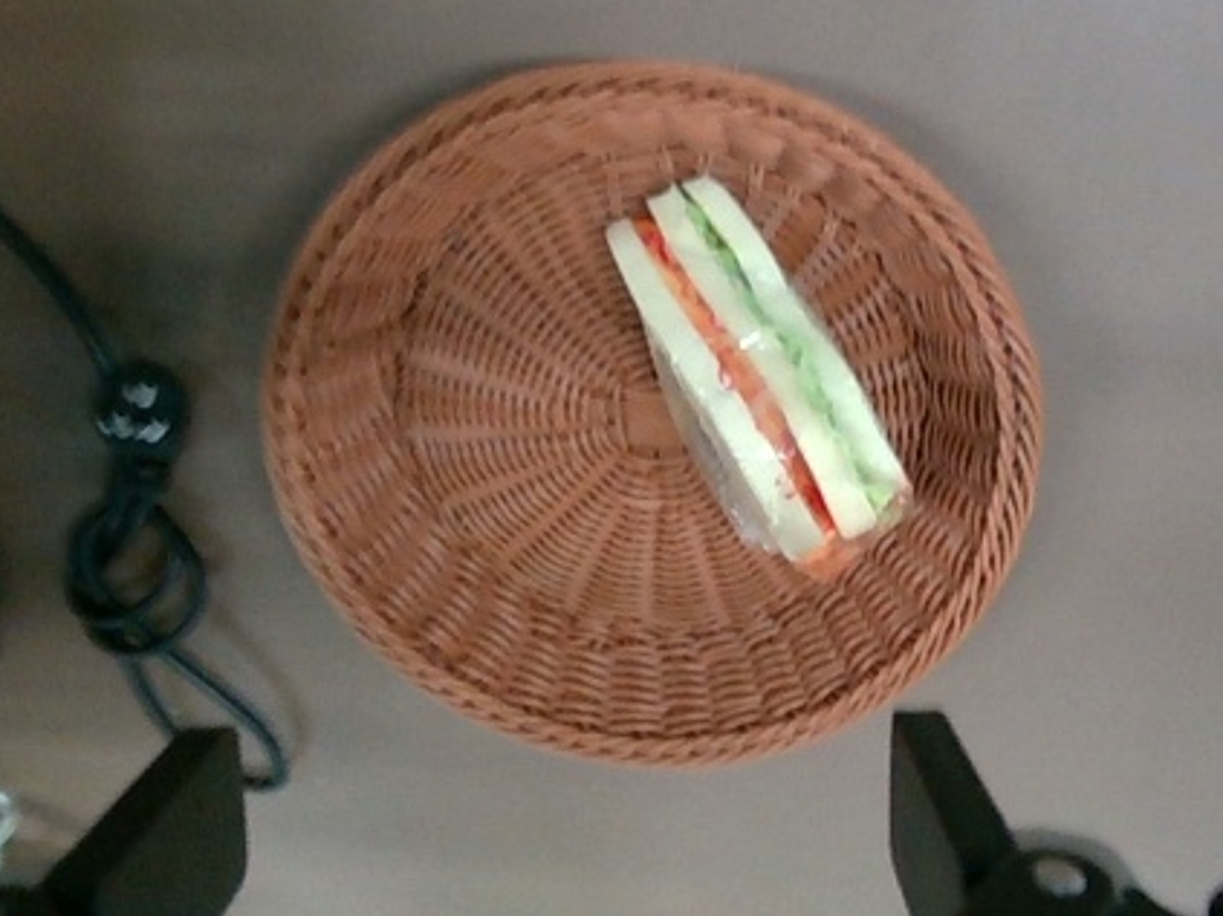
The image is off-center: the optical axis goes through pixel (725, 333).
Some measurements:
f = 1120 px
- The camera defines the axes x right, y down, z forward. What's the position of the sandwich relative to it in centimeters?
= [1.3, 2.1, 36.8]
